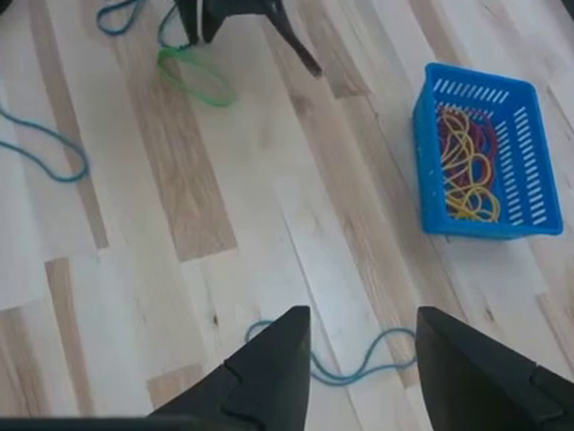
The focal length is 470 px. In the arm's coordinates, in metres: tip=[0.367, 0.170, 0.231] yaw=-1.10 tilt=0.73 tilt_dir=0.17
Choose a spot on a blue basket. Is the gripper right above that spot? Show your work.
Blue basket: pixel (479, 93)
Spot straight below the gripper: (244, 378)
Error right in the image ≈ 0.201 m
Error up in the image ≈ 0.260 m
Image right, in the arm's axes = (cos(yaw), sin(yaw)) = (cos(-1.10), sin(-1.10)) = (0.454, -0.891)
Image up, in the arm's axes = (-sin(yaw), cos(yaw)) = (0.891, 0.454)
Move = error right × image right + error up × image up = 0.201 × (0.454, -0.891) + 0.260 × (0.891, 0.454) = (0.323, -0.061) m
Goal = tip + move = (0.367, 0.170) + (0.323, -0.061) = (0.690, 0.109) m
Length of the move = √(0.323² + (-0.061)²) = 0.329 m
Lined up (within 0.02 m)? 0.329 ≥ 0.02, so no
